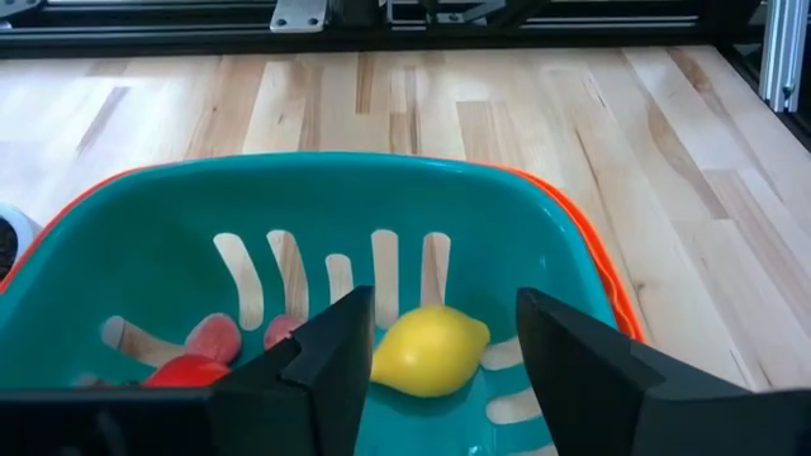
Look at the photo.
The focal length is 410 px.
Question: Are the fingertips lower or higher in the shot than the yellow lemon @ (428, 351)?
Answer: Higher.

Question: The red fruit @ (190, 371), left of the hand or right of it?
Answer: Left.

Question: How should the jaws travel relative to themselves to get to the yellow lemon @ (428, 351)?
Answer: 0.0 inches to the left, 2.4 inches down, 2.4 inches forward.

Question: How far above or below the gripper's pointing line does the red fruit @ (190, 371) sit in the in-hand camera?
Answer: 2.4 inches down.

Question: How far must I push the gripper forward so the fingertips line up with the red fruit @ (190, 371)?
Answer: Roughly 1.8 inches.

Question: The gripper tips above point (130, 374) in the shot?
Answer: Yes.

